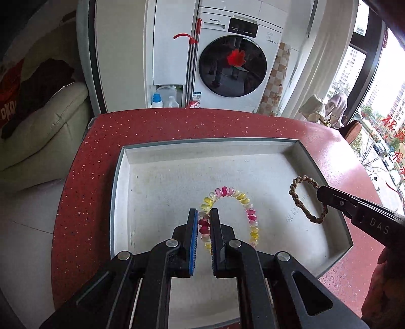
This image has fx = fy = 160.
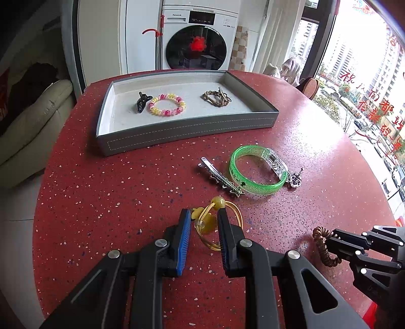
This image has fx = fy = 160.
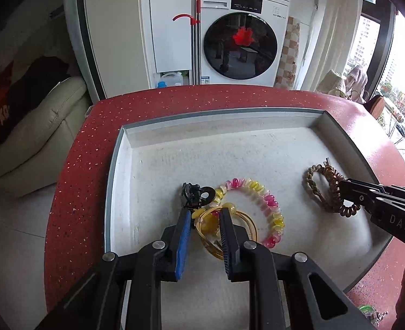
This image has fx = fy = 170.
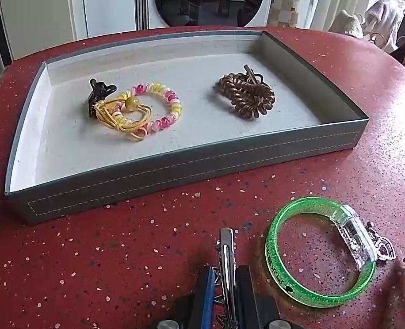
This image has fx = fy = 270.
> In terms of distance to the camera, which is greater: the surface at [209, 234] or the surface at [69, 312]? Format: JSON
{"result": "surface at [209, 234]"}
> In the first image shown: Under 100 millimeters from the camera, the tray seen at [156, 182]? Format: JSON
{"result": false}
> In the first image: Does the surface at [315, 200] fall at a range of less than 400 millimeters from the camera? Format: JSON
{"result": true}
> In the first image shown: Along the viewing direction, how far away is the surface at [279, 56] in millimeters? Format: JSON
{"result_mm": 844}
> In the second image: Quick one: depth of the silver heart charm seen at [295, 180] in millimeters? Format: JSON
{"result_mm": 189}
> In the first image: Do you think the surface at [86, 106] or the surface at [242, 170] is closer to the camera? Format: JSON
{"result": "surface at [242, 170]"}
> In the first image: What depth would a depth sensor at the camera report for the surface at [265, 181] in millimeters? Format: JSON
{"result_mm": 217}
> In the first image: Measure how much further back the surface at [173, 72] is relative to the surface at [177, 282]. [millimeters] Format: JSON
{"result_mm": 781}
